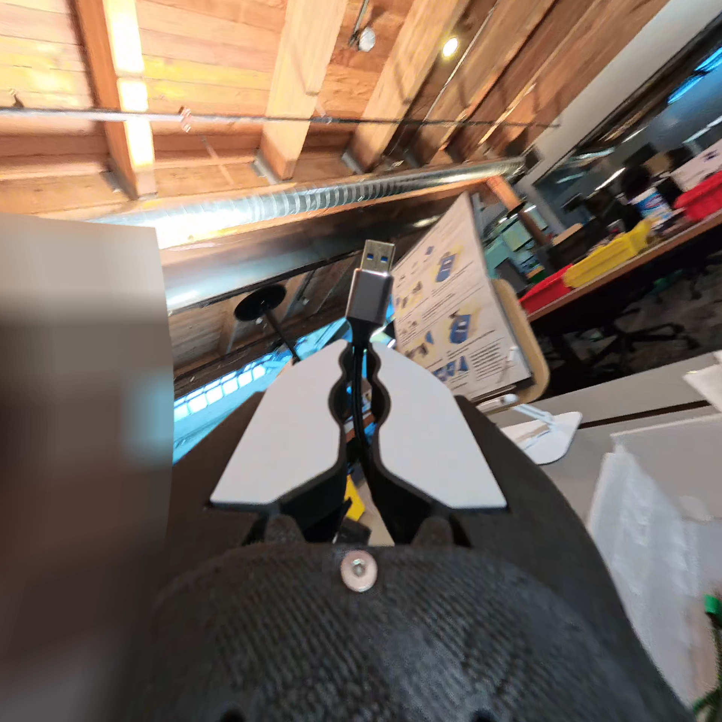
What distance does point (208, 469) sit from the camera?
0.233 ft

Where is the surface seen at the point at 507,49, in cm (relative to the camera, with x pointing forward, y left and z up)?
(334.1, -161.1, 343.6)

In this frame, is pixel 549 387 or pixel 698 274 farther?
pixel 698 274

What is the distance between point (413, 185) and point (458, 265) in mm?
3825

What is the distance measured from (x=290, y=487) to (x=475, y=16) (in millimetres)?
4868

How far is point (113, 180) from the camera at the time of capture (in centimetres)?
230.9

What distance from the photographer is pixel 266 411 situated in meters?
0.09

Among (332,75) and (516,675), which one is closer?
(516,675)

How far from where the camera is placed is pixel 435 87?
3716 mm

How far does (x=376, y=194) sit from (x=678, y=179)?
8.459ft

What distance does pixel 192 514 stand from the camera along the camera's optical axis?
0.06 m

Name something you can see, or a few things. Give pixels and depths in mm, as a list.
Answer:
- printed board (449,312): 637 mm

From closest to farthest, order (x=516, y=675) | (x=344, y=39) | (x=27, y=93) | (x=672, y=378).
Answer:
(x=516, y=675) < (x=672, y=378) < (x=27, y=93) < (x=344, y=39)

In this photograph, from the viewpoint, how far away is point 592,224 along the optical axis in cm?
231.0

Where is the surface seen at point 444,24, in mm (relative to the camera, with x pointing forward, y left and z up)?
(2564, -708, 2847)

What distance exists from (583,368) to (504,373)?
2009mm

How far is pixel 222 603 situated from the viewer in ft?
0.15

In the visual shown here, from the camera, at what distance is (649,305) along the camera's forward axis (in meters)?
2.96
